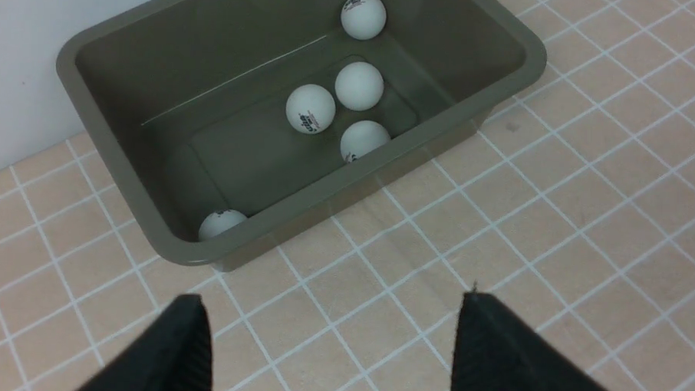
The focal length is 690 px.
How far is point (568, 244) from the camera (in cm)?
50.5
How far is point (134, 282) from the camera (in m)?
0.504
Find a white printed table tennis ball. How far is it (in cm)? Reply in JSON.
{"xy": [311, 108], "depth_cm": 54.5}
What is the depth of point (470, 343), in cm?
10.6
